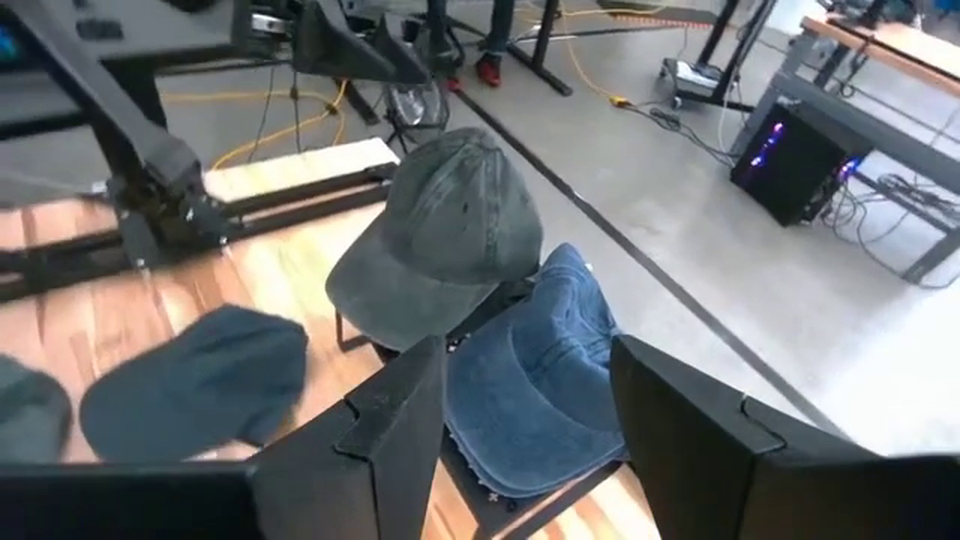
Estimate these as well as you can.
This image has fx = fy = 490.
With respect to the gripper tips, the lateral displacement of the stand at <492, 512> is 0.8 cm to the left.
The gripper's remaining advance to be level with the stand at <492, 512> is 20.7 cm.
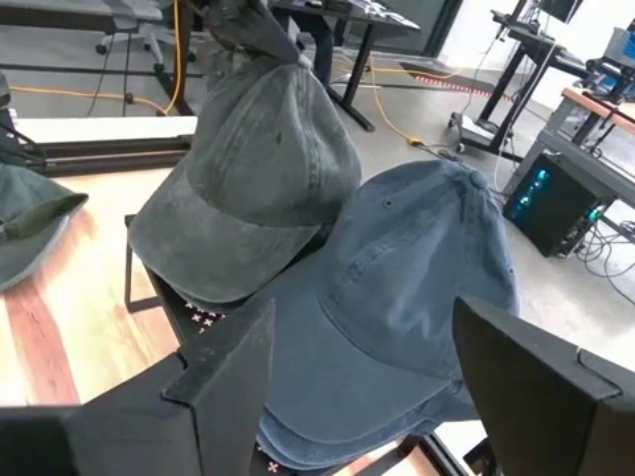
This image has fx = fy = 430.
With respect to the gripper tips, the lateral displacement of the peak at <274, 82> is 5.8 cm to the left.
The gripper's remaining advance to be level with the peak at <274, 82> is 29.1 cm.
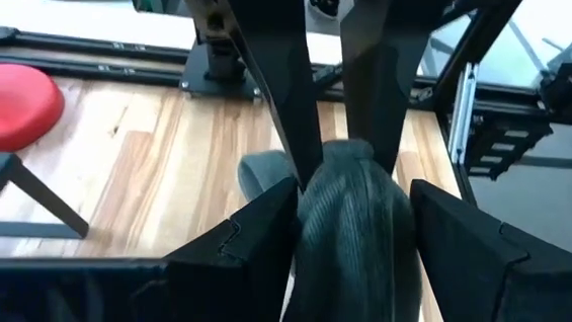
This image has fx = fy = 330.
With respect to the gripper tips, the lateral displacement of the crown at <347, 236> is 0.4 cm to the left.
